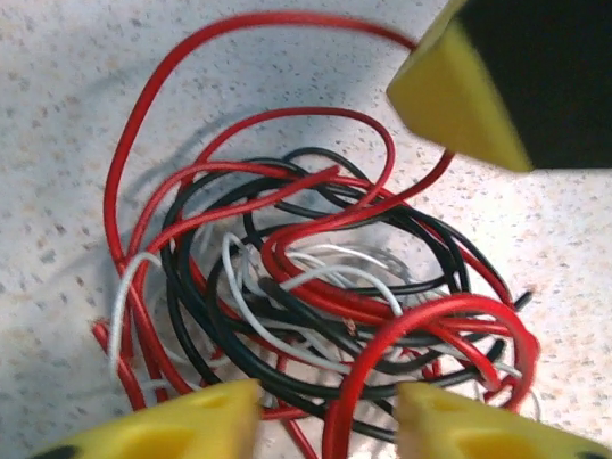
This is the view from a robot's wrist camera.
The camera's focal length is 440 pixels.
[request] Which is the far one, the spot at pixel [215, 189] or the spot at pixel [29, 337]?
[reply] Looking at the spot at pixel [215, 189] and the spot at pixel [29, 337], the one further back is the spot at pixel [215, 189].
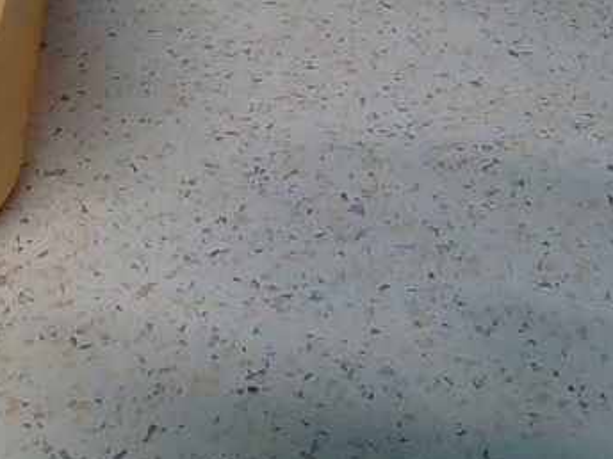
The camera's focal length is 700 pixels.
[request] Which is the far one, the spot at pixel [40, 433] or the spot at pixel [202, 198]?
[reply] Looking at the spot at pixel [40, 433] and the spot at pixel [202, 198], the one further back is the spot at pixel [202, 198].
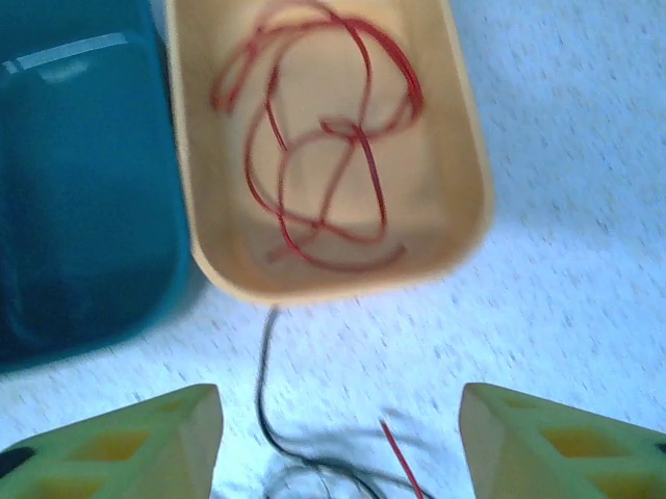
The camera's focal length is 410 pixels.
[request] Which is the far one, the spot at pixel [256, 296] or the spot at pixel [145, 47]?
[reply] Looking at the spot at pixel [256, 296] and the spot at pixel [145, 47], the one further back is the spot at pixel [145, 47].
